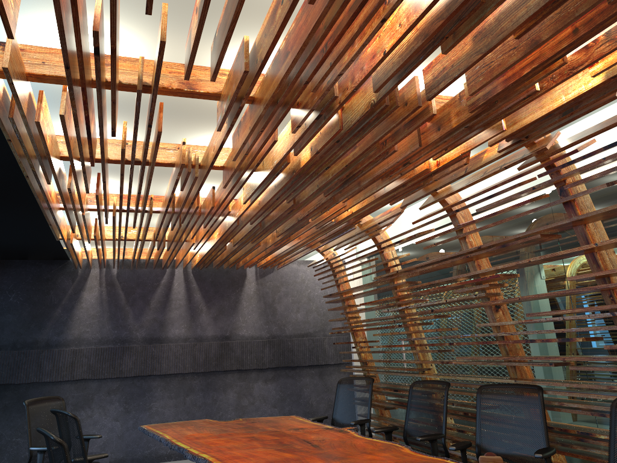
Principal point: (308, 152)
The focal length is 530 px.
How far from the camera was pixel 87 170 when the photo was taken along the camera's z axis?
4069 mm

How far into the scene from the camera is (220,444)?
15.4 ft

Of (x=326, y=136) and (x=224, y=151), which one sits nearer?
(x=326, y=136)

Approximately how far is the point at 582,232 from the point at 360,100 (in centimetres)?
200

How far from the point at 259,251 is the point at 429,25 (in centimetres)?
576

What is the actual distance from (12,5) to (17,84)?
25.3 inches

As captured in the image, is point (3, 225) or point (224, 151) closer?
point (224, 151)

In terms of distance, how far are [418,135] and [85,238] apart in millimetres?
4620

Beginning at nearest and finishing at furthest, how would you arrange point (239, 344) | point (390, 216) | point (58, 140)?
point (58, 140) < point (390, 216) < point (239, 344)

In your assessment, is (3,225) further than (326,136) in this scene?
Yes

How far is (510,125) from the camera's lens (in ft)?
12.2

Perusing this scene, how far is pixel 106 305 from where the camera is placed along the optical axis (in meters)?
8.38

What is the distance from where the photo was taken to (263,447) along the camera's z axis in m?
4.46

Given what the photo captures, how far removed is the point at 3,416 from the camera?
7.46m

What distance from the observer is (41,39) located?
11.3ft

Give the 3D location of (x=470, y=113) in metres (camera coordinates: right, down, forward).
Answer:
(1.03, -0.24, 3.36)

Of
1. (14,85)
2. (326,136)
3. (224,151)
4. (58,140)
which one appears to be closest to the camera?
(14,85)

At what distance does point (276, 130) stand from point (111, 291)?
616cm

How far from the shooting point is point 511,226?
243 inches

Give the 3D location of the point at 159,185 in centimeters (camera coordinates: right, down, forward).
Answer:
(-184, 41, 656)

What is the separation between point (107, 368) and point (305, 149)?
19.8ft

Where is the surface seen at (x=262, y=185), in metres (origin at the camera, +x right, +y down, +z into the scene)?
(-0.41, 0.29, 4.66)

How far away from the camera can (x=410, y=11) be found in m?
2.34
